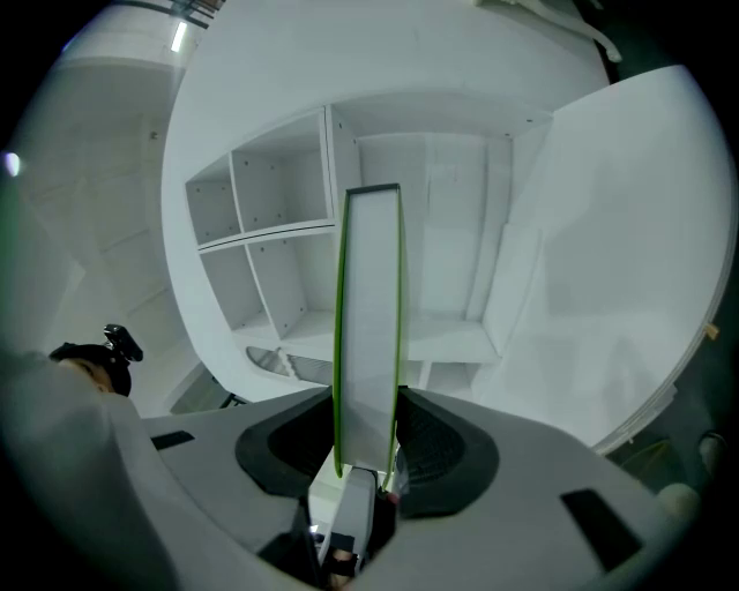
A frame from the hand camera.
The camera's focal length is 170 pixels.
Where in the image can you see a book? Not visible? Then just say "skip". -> (370, 311)
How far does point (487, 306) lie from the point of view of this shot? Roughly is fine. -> 608 millimeters
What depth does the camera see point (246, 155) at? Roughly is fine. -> 379 millimeters
